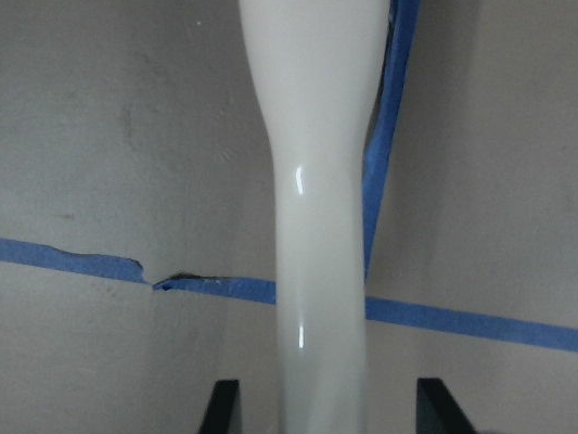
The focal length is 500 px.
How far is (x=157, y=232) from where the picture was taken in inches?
7.79

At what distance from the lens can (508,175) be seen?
17.9 cm

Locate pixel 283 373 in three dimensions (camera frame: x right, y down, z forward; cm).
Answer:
(-0.1, 4.2, 13.5)

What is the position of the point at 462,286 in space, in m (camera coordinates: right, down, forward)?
(0.067, 0.027, 0.193)

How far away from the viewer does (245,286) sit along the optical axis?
0.201 metres

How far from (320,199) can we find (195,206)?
0.078m

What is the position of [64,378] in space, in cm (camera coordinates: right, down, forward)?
(-9.9, 7.1, 22.1)

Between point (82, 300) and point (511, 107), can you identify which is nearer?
point (511, 107)

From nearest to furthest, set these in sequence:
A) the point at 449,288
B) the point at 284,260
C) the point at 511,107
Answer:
1. the point at 284,260
2. the point at 511,107
3. the point at 449,288

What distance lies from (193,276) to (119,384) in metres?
0.063

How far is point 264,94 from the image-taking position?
12.9 cm

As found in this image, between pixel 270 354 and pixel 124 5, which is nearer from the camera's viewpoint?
pixel 124 5

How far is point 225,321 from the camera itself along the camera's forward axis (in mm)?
206

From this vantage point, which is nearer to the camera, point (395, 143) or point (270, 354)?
point (395, 143)

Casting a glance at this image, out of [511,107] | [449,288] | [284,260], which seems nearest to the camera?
[284,260]

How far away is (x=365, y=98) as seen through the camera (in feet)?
0.417

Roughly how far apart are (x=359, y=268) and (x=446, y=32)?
90 mm

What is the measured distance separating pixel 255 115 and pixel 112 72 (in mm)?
54

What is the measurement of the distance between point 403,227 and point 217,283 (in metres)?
0.077

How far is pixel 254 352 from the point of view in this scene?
20.9cm

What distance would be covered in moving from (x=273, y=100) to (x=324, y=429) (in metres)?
0.087

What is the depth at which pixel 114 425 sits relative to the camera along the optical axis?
226mm

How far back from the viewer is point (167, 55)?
0.586 feet
